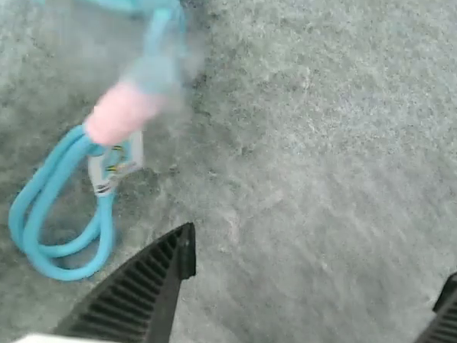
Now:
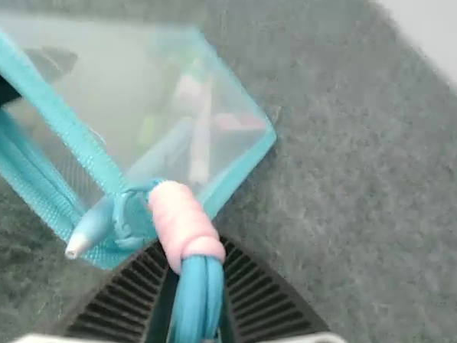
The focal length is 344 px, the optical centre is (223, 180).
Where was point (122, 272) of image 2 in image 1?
on the gripper
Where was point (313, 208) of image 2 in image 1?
[366, 200]
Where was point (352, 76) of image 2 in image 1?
[405, 26]
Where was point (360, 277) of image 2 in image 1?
[432, 290]
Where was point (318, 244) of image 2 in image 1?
[376, 248]
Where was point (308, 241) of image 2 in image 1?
[362, 245]
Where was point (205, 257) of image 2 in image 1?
moved
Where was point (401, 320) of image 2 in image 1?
out of view
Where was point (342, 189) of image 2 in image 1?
[402, 173]
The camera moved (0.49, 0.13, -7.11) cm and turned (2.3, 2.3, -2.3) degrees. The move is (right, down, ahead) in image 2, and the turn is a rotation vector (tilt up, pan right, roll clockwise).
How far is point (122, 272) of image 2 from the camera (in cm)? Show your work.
In image 1: it moves with the camera, so can't triangulate
Estimated depth ≈ 9.9 cm
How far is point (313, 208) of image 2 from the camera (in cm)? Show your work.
In image 1: (366, 200)
Lens distortion: small
With the camera's turn undone = (366, 200) rotated by (-2.3, -2.3, 2.3) degrees = (349, 219)
Shift in x = 349 - 313 = 36 px
Pixels from centre = 349 - 223 = 126 px
Depth = (focal length · move right - pixels from centre · move ahead) / shift = (344 · 0.49 - 126 · (-7.11)) / 36 = (168.56 - (-895.86)) / 36 = 1064.42 / 36 = 29.6 cm
